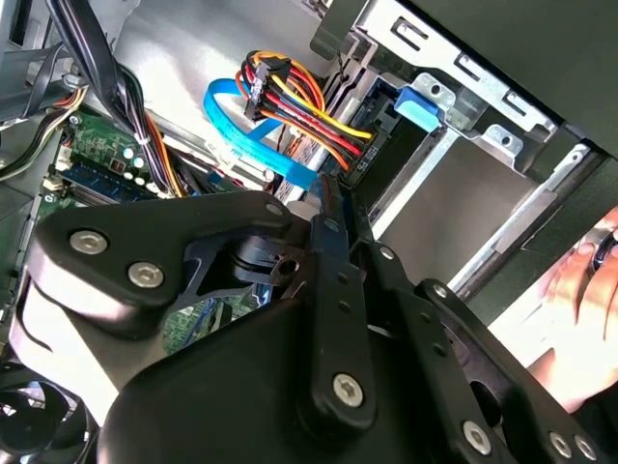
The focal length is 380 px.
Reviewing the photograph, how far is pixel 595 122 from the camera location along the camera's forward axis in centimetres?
13.0

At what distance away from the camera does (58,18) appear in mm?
162

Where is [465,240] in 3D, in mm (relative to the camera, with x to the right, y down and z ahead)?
(84, 6, 204)

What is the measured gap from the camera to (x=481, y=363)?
10.1 centimetres

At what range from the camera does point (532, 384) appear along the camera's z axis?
0.312 feet

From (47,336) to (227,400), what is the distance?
0.129 feet

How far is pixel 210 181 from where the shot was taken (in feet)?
0.848

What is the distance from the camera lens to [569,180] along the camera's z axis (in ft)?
0.473

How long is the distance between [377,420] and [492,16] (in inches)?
4.60

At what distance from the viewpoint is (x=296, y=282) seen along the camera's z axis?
0.104 m

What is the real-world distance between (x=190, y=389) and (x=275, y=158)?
114mm

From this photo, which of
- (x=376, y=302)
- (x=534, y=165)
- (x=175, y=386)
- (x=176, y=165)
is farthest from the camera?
(x=176, y=165)

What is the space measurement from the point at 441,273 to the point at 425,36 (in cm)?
13.3

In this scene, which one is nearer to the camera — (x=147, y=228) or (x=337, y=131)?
(x=147, y=228)

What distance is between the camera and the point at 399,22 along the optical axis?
118 mm

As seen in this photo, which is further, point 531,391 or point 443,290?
point 443,290

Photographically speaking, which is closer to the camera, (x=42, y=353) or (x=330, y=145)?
(x=42, y=353)

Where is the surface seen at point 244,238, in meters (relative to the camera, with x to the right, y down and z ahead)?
(-0.018, 0.003, 0.108)

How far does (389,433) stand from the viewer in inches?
2.77

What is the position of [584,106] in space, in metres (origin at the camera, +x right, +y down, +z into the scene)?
(0.093, -0.041, 0.127)

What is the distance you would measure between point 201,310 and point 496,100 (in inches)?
12.21

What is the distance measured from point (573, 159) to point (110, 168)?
291mm

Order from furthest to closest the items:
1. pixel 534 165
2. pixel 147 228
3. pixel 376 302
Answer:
pixel 534 165
pixel 376 302
pixel 147 228
